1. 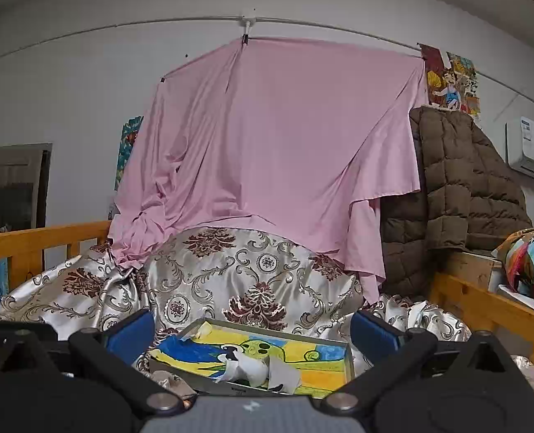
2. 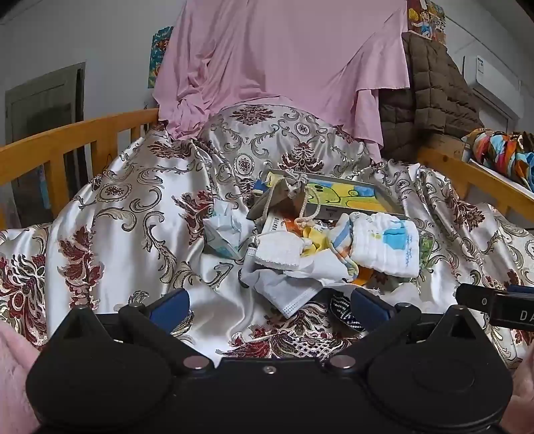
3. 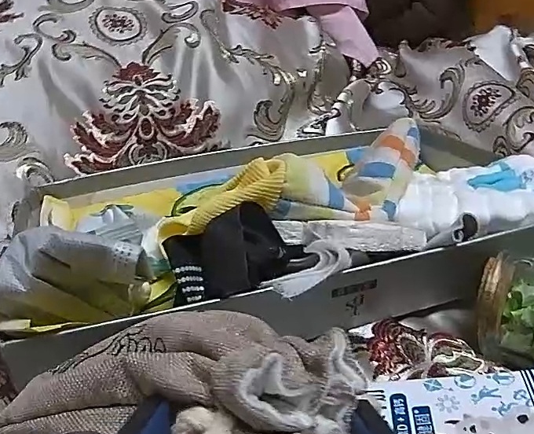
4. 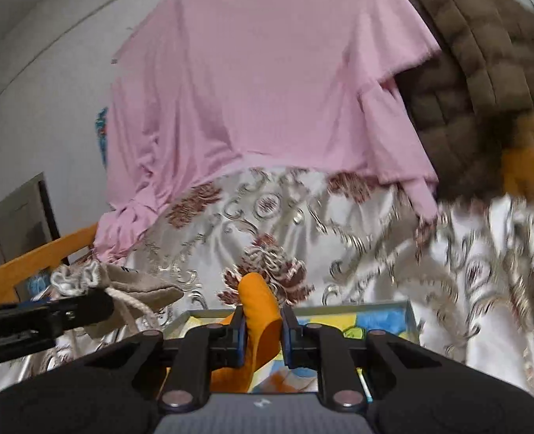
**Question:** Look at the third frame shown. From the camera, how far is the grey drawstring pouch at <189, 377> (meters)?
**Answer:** approximately 0.15 m

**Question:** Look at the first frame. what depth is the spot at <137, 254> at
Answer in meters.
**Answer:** approximately 0.97 m

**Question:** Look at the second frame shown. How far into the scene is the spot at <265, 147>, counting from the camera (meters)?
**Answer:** approximately 0.78 m

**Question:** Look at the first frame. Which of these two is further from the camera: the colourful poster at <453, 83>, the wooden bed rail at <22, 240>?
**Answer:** the colourful poster

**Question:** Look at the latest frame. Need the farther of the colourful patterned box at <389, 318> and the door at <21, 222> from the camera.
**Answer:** the door

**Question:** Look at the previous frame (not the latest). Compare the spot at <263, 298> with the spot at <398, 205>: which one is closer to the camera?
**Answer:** the spot at <263, 298>

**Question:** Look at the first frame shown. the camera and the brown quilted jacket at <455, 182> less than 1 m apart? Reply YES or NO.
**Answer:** YES

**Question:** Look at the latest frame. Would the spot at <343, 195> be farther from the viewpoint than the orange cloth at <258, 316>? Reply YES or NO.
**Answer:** YES

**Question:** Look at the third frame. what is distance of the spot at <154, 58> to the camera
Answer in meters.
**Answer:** approximately 0.59 m

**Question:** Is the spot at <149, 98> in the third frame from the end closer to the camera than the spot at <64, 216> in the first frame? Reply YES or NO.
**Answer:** YES

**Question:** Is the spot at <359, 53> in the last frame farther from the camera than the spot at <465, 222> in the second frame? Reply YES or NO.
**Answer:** YES

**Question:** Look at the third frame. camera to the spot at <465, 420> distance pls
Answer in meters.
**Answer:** approximately 0.20 m

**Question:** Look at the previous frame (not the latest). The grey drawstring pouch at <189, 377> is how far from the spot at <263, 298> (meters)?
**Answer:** approximately 0.11 m

